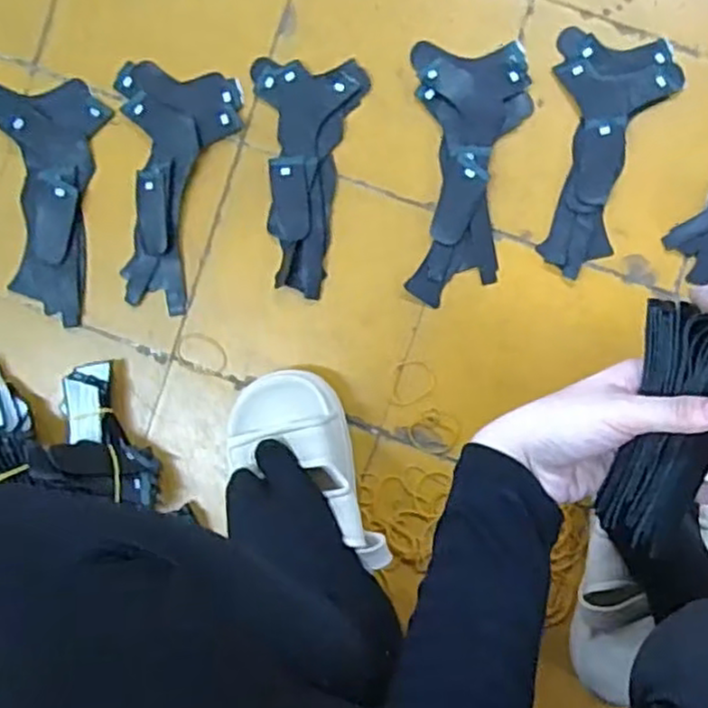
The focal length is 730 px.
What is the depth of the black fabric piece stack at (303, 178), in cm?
63.1
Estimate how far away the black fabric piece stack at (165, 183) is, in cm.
63.8
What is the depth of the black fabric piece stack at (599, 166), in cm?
62.2
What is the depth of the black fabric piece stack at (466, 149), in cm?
62.7
